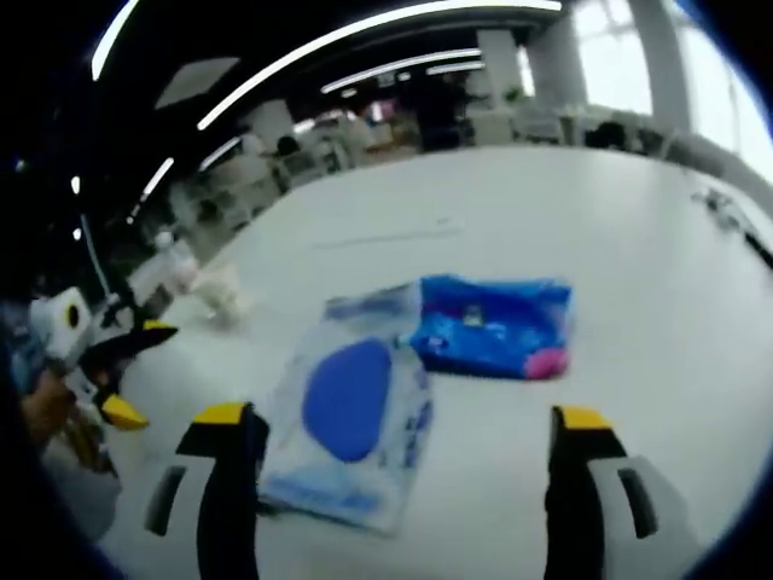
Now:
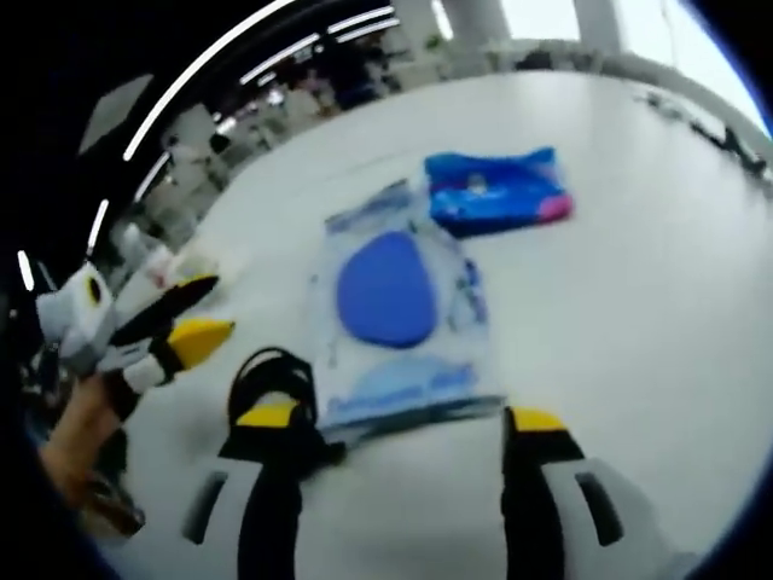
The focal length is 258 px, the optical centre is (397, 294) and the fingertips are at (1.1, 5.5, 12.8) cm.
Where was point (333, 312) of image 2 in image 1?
[300, 400]
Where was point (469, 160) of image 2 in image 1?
[468, 287]
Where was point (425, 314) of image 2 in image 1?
[367, 439]
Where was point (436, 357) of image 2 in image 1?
[358, 480]
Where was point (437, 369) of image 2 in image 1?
[354, 491]
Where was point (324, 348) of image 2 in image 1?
[282, 426]
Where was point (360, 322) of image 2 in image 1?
[316, 420]
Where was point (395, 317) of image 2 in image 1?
[341, 431]
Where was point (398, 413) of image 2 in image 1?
[310, 509]
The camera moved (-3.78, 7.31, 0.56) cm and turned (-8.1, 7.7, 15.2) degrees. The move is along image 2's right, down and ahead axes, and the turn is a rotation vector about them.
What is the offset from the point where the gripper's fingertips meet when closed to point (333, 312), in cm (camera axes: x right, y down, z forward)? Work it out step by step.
In image 1: (300, 400)
Lens distortion: too large to triangulate
Estimated depth ≈ 19.3 cm
Right of the camera = (x − centre x) × depth ÷ focal length = (333 − 397) × 19.3 ÷ 258 = -4.8 cm
Down from the camera = (y − centre y) × depth ÷ focal length = (312 − 294) × 19.3 ÷ 258 = 1.3 cm
Offset = (right, down, depth) − fingertips = (-4.8, 1.3, 19.3) − (1.1, 5.5, 12.8) = (-5.9, -4.2, 6.5) cm
Between the fingers? no
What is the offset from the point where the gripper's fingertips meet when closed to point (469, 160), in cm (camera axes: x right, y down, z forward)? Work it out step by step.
In image 1: (468, 287)
Lens distortion: too large to triangulate
Estimated depth ≈ 20.1 cm
Right of the camera ≈ 6.4 cm
Down from the camera ≈ -12.0 cm
Offset = (right, down, depth) − fingertips = (6.4, -12.0, 20.1) − (1.1, 5.5, 12.8) = (5.3, -17.5, 7.3) cm
Between the fingers? no
